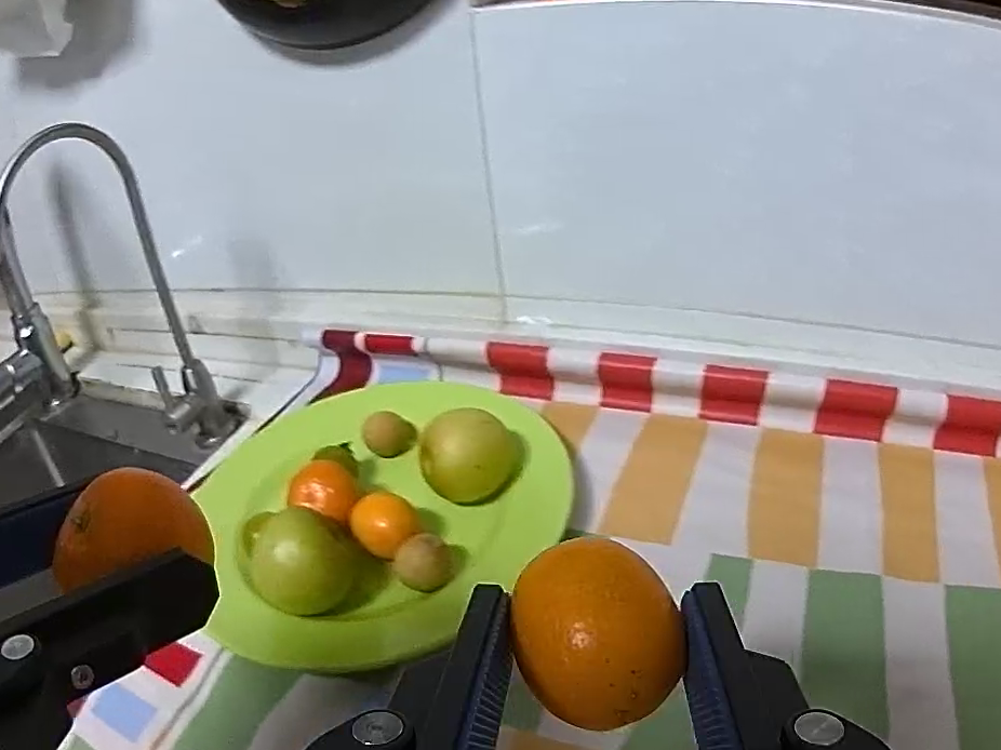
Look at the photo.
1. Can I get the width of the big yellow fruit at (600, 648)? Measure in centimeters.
2.9 centimeters.
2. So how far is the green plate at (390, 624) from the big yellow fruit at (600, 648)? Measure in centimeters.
20.0 centimeters.
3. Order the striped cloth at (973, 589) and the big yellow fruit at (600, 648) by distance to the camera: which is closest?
The big yellow fruit.
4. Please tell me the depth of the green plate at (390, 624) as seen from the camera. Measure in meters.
0.274 meters.
